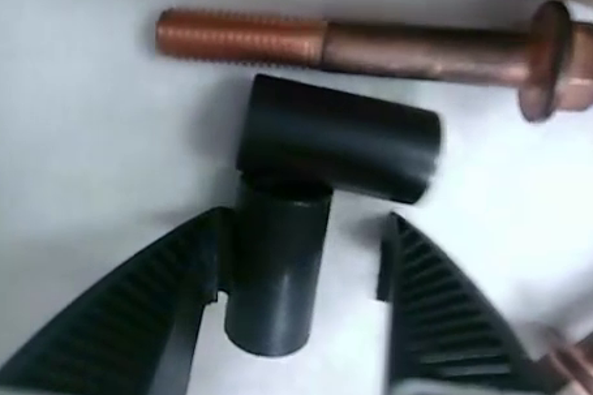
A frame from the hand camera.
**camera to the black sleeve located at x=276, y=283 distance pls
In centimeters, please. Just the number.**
12.8

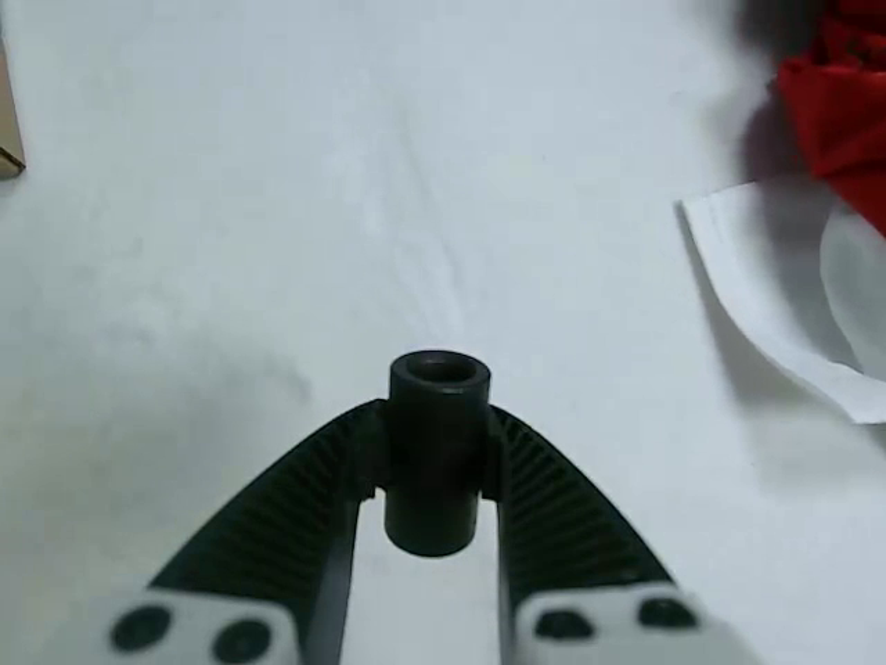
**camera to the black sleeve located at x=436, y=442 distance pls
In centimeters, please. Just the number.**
12.8

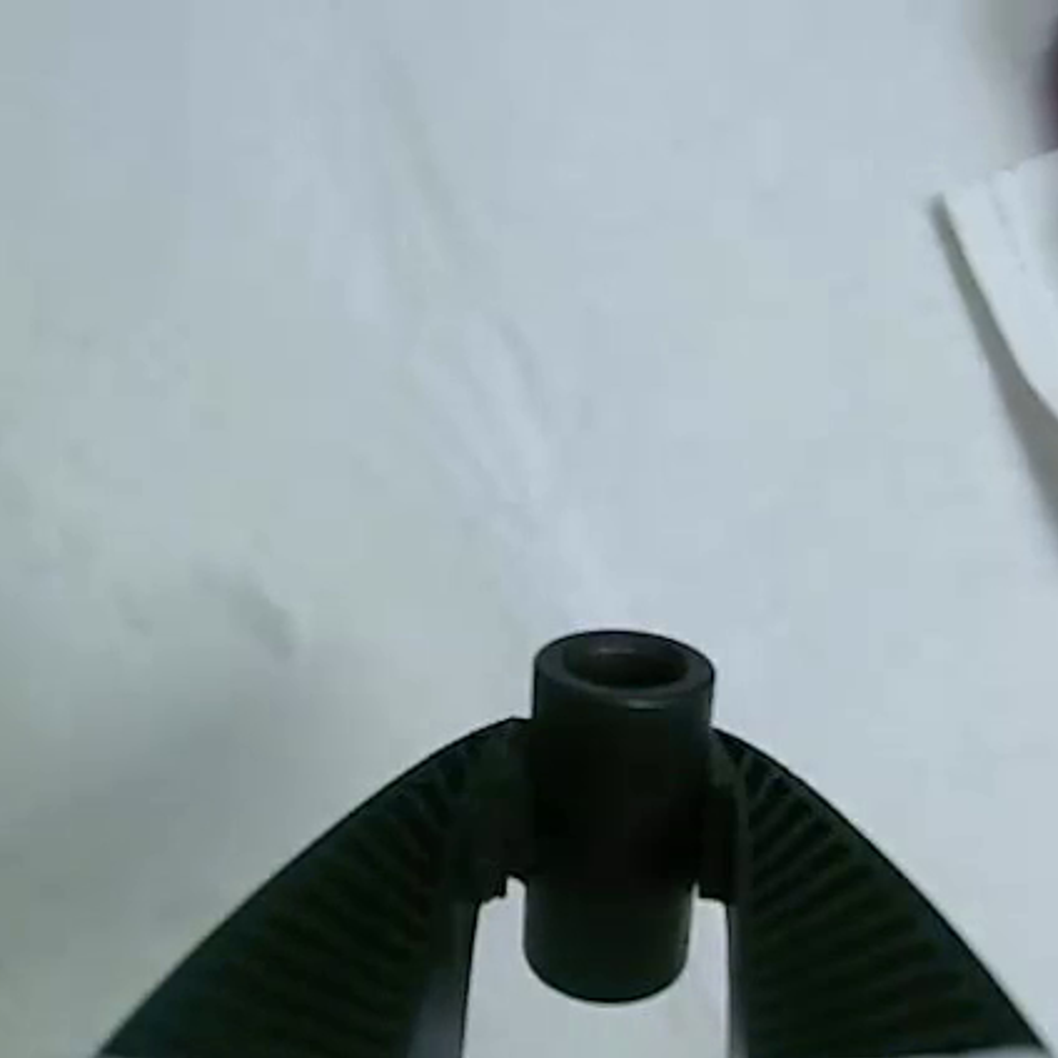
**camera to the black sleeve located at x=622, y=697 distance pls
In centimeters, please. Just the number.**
12.5

